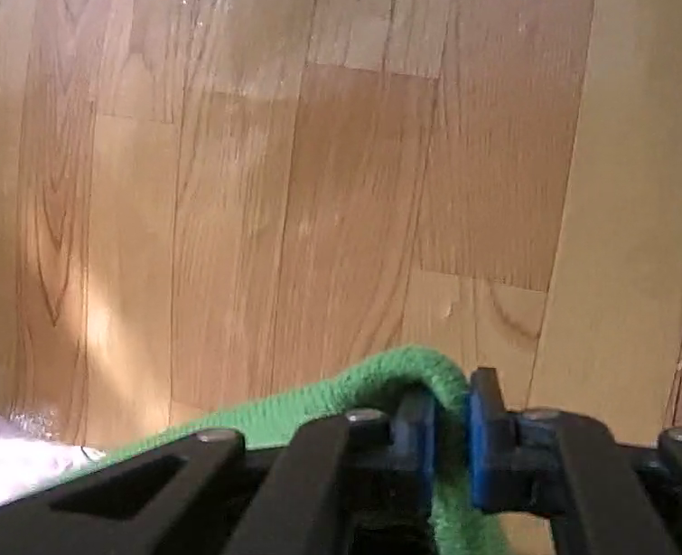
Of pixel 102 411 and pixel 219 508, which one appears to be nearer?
pixel 219 508

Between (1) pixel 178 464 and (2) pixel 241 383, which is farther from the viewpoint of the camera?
(2) pixel 241 383

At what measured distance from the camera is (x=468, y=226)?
42.4 cm

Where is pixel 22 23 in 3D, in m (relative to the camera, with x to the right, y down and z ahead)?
(-0.309, -0.227, 0.548)

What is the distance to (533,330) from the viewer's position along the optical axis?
1.299ft

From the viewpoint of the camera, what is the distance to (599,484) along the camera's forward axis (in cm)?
7.1

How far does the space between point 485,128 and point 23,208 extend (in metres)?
0.42

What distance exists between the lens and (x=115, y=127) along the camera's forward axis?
522 millimetres

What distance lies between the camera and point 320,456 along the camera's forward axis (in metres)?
0.08

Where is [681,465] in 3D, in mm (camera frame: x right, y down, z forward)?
(41, 24, 73)

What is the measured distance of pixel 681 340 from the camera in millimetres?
338

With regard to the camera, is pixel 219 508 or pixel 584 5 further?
pixel 584 5

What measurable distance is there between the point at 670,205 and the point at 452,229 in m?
0.14

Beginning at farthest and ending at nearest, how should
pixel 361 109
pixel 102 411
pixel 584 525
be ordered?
pixel 102 411, pixel 361 109, pixel 584 525

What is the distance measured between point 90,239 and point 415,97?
0.30 meters

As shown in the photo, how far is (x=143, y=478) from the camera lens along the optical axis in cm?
8.1

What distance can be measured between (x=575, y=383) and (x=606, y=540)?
338 mm

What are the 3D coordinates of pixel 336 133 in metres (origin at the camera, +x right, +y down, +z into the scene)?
(-0.004, -0.099, 0.457)

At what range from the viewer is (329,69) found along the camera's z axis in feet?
1.48

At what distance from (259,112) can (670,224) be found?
0.29 meters

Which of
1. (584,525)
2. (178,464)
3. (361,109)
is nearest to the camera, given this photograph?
(584,525)

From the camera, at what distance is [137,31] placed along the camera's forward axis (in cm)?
50.2

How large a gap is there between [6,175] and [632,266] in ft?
1.76
